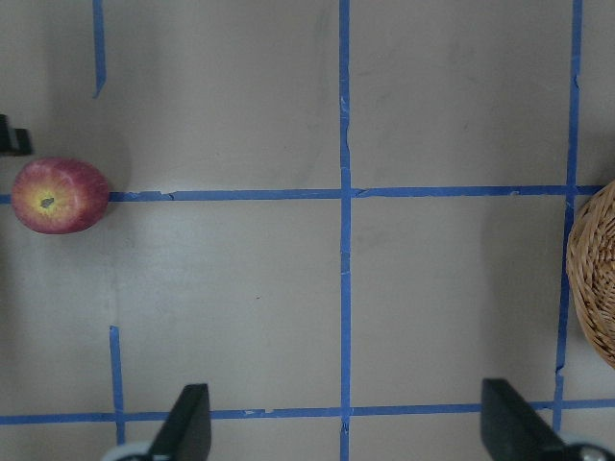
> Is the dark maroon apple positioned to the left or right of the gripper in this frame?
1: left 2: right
1
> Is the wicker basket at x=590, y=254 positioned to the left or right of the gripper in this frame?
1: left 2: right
2
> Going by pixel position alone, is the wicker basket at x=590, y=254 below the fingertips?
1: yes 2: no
2
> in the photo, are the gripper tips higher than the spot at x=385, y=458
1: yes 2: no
1
